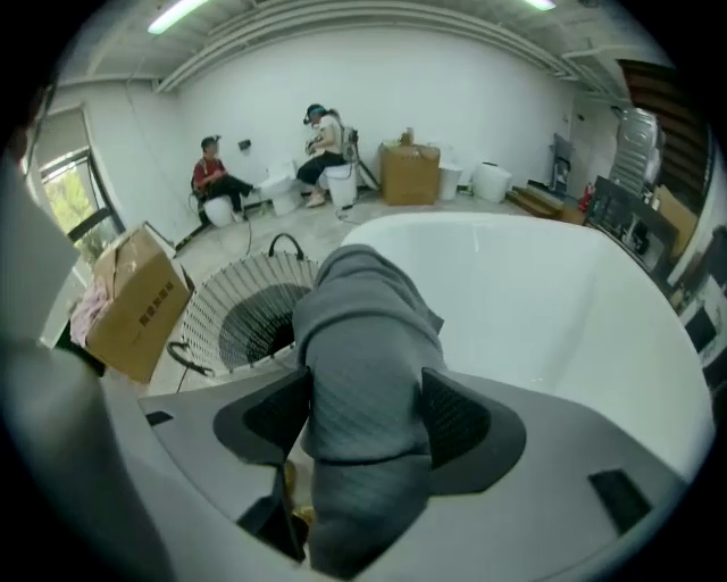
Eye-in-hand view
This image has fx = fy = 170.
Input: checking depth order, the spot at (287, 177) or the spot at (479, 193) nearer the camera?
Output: That would be the spot at (287, 177).
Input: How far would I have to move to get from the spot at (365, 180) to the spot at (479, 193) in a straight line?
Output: Roughly 1.7 metres.
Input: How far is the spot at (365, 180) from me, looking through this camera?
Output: Roughly 2.3 metres from the viewpoint.
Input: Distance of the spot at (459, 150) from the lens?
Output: Somewhere near 1.9 metres.
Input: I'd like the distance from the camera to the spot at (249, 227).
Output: Somewhere near 1.8 metres.
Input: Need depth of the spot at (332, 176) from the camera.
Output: I'd estimate 1.7 metres.
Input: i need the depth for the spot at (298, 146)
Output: The camera is 1.9 metres from the spot at (298, 146).
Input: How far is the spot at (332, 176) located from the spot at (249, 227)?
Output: Straight line: 1.2 metres.
